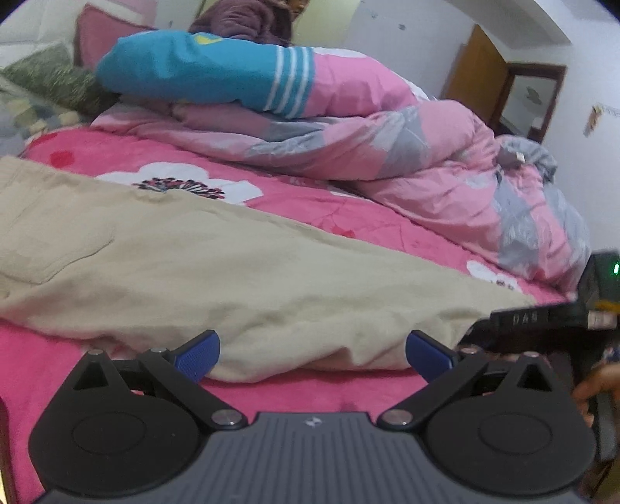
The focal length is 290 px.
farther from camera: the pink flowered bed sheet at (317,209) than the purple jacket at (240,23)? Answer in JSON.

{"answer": false}

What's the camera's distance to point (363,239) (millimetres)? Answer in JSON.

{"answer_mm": 422}

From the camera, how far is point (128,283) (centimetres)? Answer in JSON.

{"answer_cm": 15}

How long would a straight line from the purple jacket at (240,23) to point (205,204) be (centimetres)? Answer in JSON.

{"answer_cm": 69}

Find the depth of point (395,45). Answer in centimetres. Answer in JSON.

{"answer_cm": 188}

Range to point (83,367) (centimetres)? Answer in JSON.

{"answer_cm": 7}

